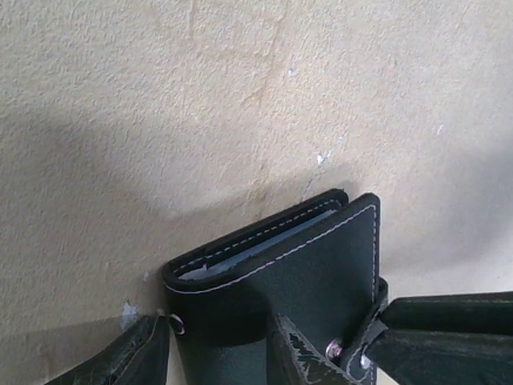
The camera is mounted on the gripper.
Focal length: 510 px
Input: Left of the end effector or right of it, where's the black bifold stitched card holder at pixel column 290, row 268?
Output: right
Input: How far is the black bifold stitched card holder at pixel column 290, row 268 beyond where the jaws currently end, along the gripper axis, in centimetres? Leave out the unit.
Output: 1.5
